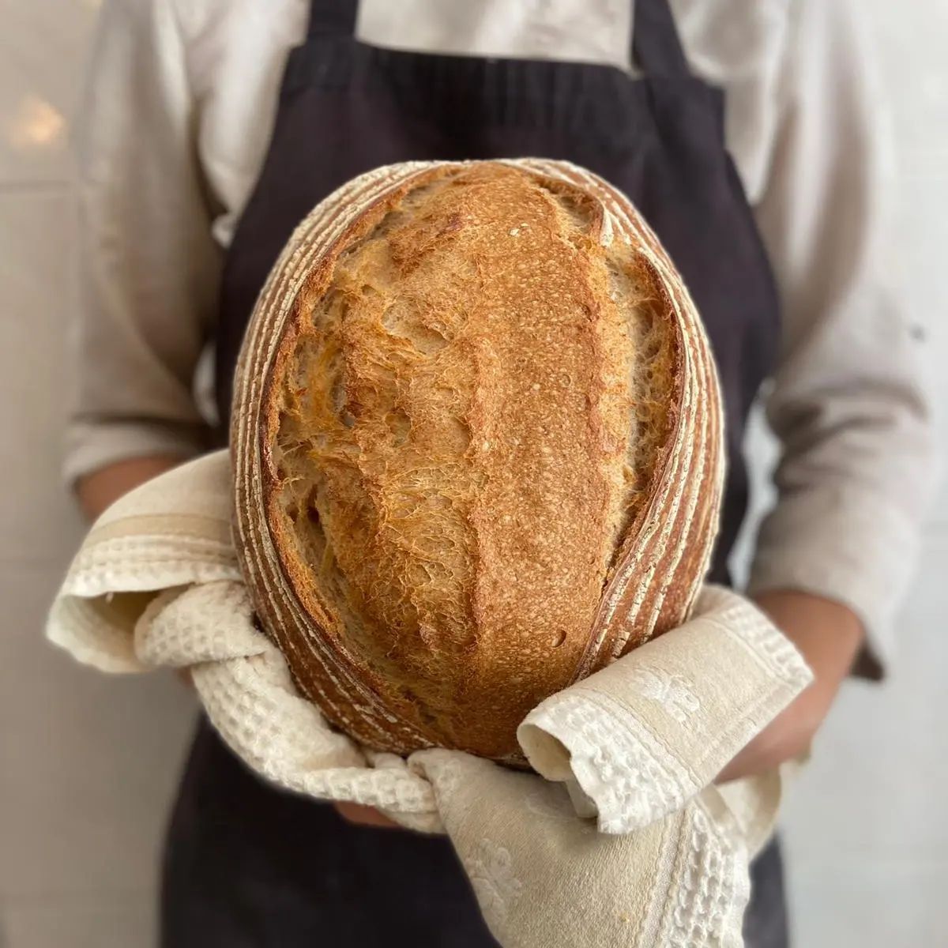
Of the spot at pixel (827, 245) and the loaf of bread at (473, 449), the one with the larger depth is the spot at pixel (827, 245).
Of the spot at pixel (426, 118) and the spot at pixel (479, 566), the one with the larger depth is the spot at pixel (426, 118).
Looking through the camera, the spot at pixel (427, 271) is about 512 mm away.
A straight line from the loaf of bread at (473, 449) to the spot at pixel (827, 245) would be 342 mm long.
